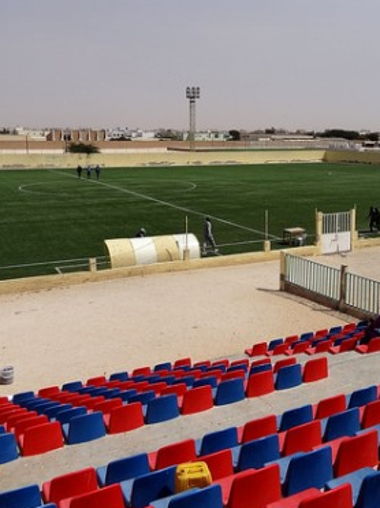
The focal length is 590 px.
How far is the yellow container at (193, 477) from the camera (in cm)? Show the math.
Opposite edges: (174, 479), (212, 479)
Physical size ~ 32.9 cm
Size in the image = 212 - 174 = 38 px
Depth = focal length * physical size / size in the image = 590 * 32.9 / 38 = 510.8 cm
